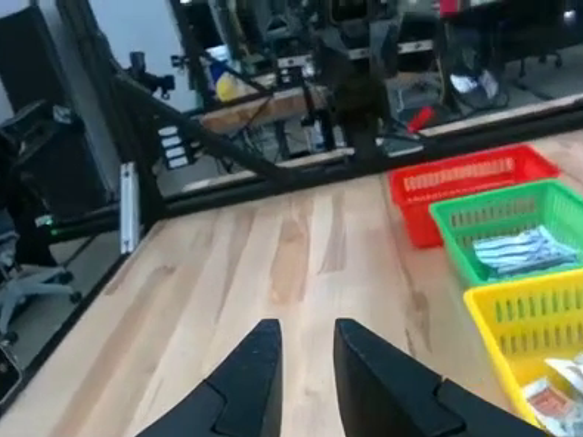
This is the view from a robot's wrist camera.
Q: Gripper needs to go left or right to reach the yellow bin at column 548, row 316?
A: right
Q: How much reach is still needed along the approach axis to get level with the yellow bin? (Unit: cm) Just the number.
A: 18.6
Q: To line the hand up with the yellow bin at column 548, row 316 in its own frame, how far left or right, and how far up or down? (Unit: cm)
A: 16.9 to the right / 8.5 down
